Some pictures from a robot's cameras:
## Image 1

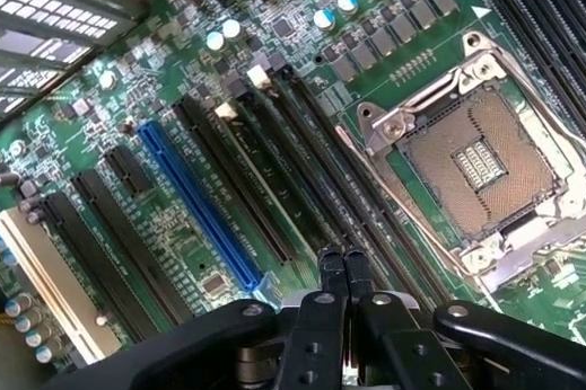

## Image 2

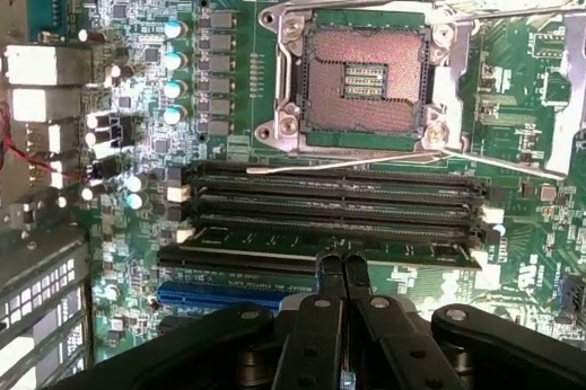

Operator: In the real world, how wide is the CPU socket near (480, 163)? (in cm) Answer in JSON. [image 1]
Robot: {"result_cm": 7.7}
